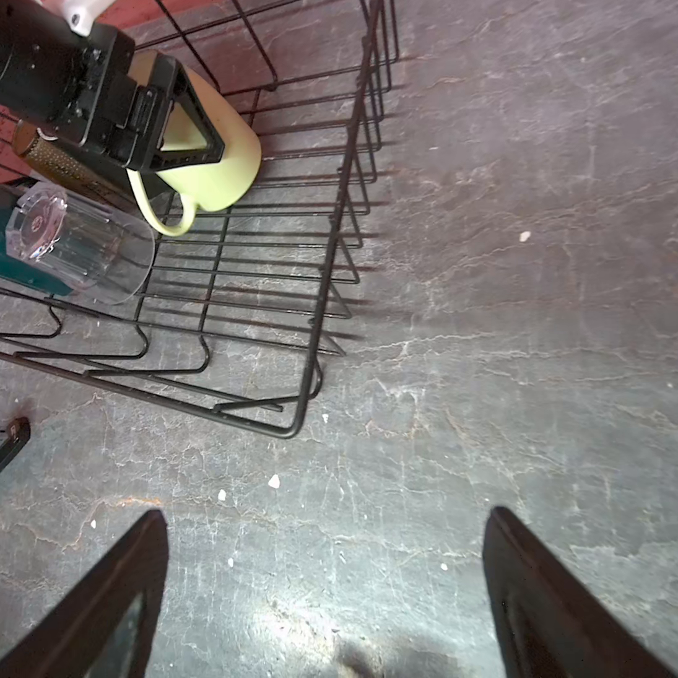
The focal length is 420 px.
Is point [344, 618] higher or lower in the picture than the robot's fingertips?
lower

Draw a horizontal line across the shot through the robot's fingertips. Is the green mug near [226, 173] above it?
yes

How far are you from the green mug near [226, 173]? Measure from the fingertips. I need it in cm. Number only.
30.5

